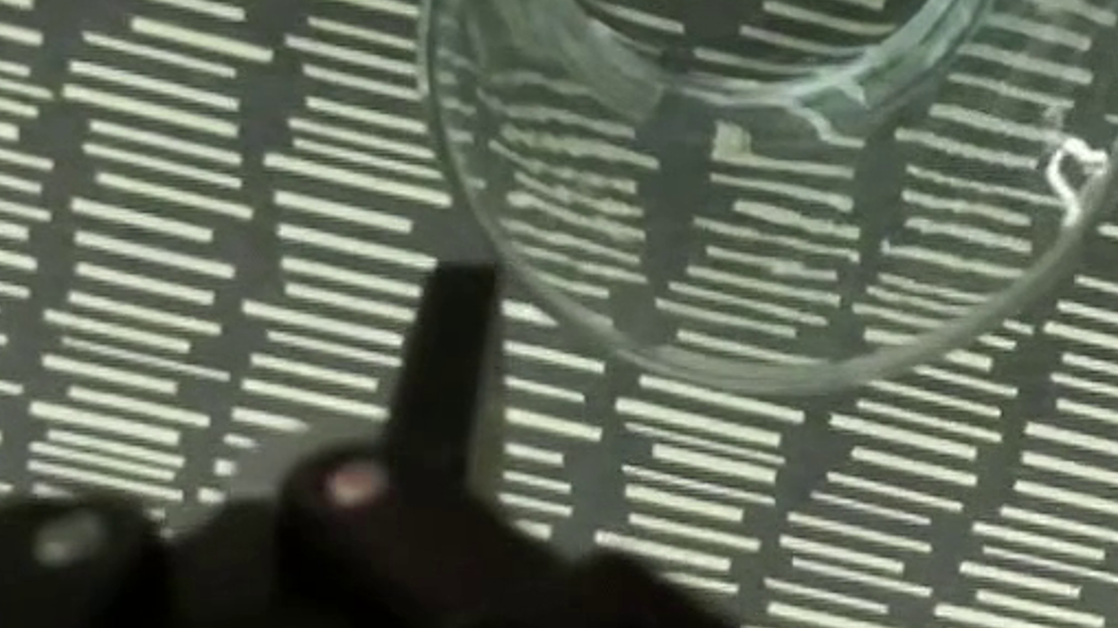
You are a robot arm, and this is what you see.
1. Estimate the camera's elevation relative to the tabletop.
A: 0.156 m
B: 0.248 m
B: 0.248 m
